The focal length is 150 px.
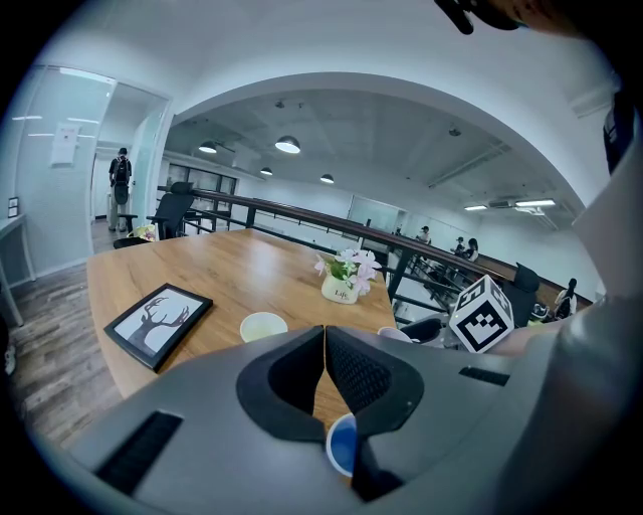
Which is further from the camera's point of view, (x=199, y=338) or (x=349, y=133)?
(x=349, y=133)

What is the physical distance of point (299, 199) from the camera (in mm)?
5637

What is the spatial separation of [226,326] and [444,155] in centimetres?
507.5

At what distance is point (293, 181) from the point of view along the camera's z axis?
18.100 feet

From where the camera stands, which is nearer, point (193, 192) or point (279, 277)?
point (279, 277)

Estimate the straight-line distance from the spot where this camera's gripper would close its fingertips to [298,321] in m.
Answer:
0.281

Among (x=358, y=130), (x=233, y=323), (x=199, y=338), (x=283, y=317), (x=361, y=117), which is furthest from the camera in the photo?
(x=358, y=130)

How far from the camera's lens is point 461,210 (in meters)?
4.438

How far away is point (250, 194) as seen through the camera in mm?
5985

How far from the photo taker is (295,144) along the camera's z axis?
2617 mm

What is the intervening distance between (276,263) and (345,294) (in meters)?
0.340

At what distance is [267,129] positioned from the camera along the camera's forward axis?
3.551 metres

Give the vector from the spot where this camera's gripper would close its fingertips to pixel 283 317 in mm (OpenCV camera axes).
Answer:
(-104, 103, 247)

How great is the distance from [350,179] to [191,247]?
18.255 ft

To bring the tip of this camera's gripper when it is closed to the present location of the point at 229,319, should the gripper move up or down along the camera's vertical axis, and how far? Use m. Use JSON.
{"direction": "down", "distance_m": 0.092}

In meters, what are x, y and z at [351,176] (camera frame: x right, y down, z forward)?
(1.047, -2.853, 5.128)

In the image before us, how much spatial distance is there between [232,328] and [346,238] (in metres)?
5.360

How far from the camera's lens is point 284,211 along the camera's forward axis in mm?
1127

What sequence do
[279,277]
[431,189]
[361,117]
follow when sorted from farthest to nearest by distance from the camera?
1. [431,189]
2. [361,117]
3. [279,277]

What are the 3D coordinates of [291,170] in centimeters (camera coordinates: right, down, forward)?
(-119.4, -329.8, 543.7)

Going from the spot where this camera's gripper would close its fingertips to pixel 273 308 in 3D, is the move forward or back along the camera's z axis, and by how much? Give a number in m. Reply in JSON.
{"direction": "forward", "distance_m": 0.268}

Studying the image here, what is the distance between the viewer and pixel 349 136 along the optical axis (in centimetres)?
346.1

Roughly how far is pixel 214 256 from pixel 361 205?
5.485 m

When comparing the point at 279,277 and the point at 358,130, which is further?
the point at 358,130

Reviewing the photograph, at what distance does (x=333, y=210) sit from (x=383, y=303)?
5321 mm

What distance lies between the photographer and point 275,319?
247 mm

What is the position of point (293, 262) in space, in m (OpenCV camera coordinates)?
(-0.137, 0.035, 0.719)
